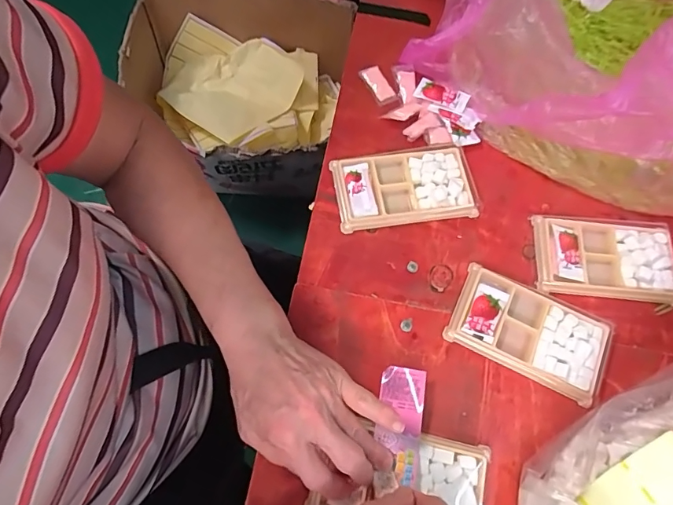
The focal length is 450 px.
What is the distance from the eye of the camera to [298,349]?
0.346 metres

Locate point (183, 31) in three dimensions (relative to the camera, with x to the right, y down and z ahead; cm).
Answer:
(-40.7, -58.8, 119.6)

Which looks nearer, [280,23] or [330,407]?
[330,407]

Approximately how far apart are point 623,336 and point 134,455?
44.4 centimetres

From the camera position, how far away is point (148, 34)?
1.063 metres

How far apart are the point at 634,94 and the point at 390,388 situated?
0.317m

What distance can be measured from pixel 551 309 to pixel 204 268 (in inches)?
12.24

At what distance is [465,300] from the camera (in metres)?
0.418

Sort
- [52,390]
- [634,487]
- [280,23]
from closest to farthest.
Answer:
1. [52,390]
2. [634,487]
3. [280,23]

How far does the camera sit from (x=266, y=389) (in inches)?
12.78

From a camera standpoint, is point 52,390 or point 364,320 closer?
point 52,390

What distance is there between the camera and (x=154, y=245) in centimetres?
35.9

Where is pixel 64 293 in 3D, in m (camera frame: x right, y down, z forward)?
(-0.148, 0.022, 0.244)

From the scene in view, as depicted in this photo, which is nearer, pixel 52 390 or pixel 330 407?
pixel 52 390

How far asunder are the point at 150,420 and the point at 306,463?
0.458 ft

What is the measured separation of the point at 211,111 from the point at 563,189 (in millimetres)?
967

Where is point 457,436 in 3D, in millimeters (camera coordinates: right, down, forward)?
(103, 155, 379)

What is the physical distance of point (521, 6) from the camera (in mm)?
421

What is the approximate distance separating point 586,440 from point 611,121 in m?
0.281

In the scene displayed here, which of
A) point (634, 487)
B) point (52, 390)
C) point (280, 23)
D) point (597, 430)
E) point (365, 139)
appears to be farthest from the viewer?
point (280, 23)

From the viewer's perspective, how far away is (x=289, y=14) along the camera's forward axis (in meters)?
1.122

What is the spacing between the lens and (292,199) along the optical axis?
1173 millimetres

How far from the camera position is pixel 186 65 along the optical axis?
1.248 meters
